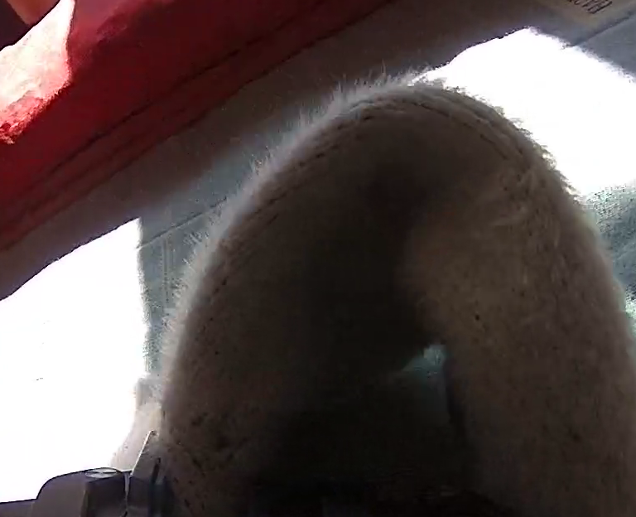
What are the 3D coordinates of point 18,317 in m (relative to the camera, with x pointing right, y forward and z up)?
(-0.258, 0.490, -0.050)

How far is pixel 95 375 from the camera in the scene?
37.9 cm

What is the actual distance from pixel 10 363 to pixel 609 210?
1.434ft

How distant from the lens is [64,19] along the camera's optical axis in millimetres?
741

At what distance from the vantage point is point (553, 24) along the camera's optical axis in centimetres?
44.0

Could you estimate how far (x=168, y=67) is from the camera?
58.4cm

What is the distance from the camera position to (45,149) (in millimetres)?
597

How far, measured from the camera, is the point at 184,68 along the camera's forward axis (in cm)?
58.9

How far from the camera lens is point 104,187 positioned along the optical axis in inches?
23.26

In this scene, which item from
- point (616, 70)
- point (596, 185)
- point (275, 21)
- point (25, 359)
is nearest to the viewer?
point (596, 185)

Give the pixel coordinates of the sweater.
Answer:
[395, 274]

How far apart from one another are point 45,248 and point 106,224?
0.285 feet

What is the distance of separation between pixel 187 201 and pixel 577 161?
299 mm

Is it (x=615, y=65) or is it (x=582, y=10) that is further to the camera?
(x=582, y=10)

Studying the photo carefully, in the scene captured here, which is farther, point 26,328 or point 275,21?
point 275,21

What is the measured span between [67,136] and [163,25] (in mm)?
153

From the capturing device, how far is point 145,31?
1.862 ft

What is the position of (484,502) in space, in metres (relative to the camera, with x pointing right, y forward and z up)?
(0.026, 0.085, -0.035)
